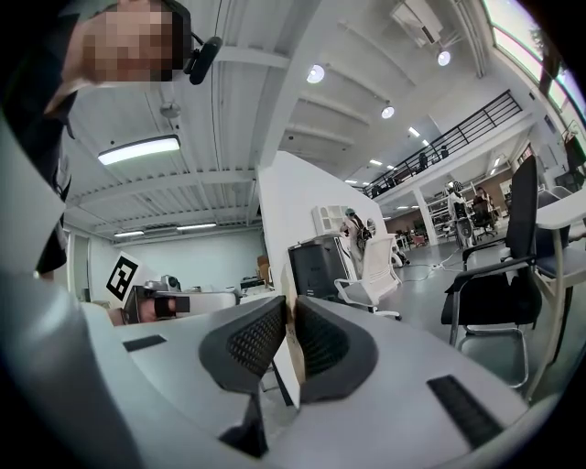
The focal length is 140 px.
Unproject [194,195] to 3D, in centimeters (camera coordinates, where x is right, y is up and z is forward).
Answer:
(-230.7, 82.9, 276.7)

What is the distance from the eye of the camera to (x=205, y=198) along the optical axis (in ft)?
8.868

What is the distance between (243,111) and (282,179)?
1836mm

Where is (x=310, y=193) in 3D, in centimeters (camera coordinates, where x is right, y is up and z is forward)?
(40.2, 89.6, 322.9)

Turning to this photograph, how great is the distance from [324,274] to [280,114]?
177.8cm

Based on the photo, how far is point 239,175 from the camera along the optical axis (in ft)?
7.582

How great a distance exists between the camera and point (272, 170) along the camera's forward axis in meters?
2.066

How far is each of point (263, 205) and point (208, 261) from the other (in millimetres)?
3673

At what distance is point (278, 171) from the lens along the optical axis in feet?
10.187

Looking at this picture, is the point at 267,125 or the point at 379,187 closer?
the point at 267,125

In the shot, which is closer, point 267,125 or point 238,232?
point 267,125

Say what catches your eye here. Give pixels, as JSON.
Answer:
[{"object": "thin cream flat strip", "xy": [290, 366]}]

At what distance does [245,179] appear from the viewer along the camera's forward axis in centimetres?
235.2

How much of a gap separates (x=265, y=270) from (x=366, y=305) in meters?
2.028

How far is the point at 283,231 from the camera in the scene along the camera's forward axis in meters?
1.889

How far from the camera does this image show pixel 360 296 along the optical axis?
3.321 feet

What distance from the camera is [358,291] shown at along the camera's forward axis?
3.382 ft

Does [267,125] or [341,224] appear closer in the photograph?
[267,125]
